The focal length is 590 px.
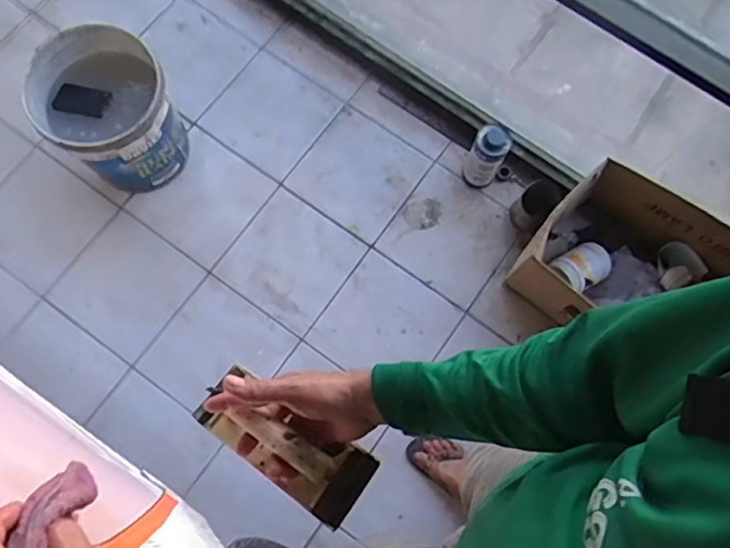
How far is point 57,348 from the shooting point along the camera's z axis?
5.002 feet

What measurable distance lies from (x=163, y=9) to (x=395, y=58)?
714mm

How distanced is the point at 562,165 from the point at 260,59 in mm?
920

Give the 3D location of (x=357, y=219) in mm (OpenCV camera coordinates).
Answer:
(-19, -147, 1583)

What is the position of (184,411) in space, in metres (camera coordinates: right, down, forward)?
(-0.455, 0.348, 1.479)

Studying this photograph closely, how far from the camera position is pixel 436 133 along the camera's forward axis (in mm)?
1655

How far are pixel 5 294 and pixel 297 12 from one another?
112.5cm

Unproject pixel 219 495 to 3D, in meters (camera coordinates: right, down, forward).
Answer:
(-0.363, 0.551, 1.454)

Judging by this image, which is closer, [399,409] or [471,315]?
[399,409]

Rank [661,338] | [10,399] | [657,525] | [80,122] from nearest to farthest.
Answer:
[657,525] < [661,338] < [10,399] < [80,122]

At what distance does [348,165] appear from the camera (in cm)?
164.5

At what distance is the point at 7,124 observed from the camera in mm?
1706

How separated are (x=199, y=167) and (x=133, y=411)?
68.0 cm

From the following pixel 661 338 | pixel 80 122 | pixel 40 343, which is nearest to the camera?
pixel 661 338

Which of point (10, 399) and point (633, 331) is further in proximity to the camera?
point (10, 399)

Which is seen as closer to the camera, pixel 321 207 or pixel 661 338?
pixel 661 338

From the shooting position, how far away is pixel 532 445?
0.492m

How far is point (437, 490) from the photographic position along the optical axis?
1.397m

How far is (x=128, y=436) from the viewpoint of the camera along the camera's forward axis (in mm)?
1492

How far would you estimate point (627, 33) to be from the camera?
1028mm

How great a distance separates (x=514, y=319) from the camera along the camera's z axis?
1538 millimetres

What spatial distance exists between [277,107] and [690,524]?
1.597 m

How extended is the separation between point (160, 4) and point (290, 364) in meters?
1.190
